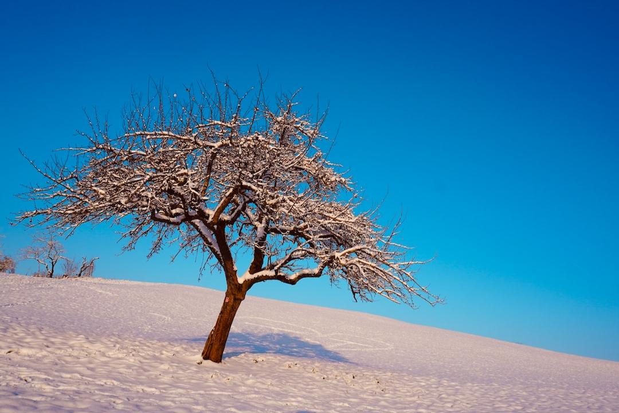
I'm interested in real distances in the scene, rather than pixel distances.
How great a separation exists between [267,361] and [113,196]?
347 inches

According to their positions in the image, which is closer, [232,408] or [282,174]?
[232,408]

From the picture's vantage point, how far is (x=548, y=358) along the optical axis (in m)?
37.5

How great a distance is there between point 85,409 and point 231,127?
7372mm

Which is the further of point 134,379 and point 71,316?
point 71,316

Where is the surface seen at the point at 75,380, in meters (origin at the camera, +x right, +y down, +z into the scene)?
(-5.25, 3.89, 8.48)

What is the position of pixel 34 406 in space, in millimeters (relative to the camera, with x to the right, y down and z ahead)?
(-4625, 3371, 6359)

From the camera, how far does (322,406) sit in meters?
9.43

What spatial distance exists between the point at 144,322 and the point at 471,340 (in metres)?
38.4

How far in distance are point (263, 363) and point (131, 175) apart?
872 cm

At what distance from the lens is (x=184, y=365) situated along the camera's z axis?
12.1 metres

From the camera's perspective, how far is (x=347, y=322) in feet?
136

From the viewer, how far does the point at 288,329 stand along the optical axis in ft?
98.6

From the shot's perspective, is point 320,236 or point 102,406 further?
point 320,236

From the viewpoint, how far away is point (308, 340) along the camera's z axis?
2680cm

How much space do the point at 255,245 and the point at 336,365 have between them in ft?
28.6

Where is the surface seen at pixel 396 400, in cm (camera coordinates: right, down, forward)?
(267, 596, 1161)

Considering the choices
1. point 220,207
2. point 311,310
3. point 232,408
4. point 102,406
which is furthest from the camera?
point 311,310

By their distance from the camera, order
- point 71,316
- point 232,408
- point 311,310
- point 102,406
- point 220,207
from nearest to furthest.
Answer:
point 102,406 < point 232,408 < point 220,207 < point 71,316 < point 311,310

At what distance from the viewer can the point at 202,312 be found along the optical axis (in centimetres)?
3294

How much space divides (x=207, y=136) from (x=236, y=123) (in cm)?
128

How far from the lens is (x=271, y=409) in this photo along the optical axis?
28.1ft

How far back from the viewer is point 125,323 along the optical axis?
74.8 feet
